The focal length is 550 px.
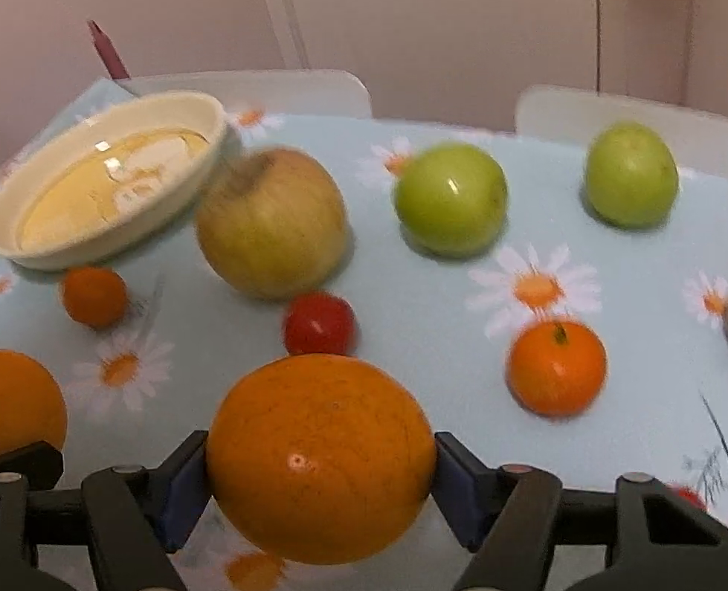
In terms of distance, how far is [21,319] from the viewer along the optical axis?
307 mm

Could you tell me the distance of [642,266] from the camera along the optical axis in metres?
0.250

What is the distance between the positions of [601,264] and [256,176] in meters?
0.170

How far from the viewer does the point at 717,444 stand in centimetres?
18.0

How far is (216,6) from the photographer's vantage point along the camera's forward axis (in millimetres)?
1155

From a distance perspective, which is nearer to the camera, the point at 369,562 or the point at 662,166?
the point at 369,562

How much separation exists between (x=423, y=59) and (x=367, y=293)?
1159mm

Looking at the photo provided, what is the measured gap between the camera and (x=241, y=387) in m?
0.127

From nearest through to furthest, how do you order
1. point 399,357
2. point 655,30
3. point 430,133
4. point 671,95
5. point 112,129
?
point 399,357, point 430,133, point 112,129, point 655,30, point 671,95

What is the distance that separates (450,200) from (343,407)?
6.03 inches

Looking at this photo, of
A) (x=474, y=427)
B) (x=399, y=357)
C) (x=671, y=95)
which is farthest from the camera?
(x=671, y=95)

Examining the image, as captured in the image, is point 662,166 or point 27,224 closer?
point 662,166

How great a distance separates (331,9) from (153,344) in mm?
1234

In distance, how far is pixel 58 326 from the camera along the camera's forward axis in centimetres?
29.3

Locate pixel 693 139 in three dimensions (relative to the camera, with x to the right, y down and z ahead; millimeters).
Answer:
(196, -92, 277)

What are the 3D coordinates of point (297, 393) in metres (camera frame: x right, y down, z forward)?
(-0.014, 0.021, 0.119)

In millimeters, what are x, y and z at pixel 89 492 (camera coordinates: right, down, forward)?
(-46, 33, 81)

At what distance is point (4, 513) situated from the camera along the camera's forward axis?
0.068m

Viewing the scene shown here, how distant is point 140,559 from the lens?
0.208ft

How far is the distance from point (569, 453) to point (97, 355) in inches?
9.20

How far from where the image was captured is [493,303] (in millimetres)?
251

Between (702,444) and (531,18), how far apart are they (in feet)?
3.680

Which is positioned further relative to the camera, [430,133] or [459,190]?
[430,133]
